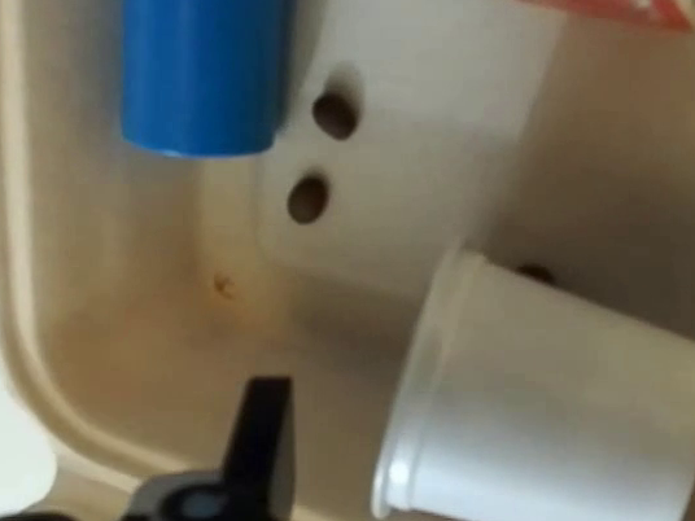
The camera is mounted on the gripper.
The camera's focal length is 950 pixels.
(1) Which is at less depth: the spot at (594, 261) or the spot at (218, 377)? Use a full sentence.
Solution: Between the spot at (594, 261) and the spot at (218, 377), the one more in the foreground is the spot at (594, 261).
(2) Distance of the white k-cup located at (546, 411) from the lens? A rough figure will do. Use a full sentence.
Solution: In camera coordinates, the white k-cup located at (546, 411) has a depth of 0.13 metres.
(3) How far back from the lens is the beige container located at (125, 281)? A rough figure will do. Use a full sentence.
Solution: The estimated depth of the beige container located at (125, 281) from the camera is 0.21 metres.
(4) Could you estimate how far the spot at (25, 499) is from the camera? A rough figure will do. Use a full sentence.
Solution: The spot at (25, 499) lies at roughly 0.27 metres from the camera.
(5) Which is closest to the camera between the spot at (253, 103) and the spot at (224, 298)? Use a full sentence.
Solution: In the comparison between the spot at (253, 103) and the spot at (224, 298), the closer to the camera is the spot at (253, 103).
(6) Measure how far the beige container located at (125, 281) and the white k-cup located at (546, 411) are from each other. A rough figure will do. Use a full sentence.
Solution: As the crow flies, the beige container located at (125, 281) to the white k-cup located at (546, 411) is 0.11 metres.
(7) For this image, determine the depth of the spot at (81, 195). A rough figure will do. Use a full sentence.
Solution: Seen from the camera, the spot at (81, 195) lies at a depth of 0.19 metres.
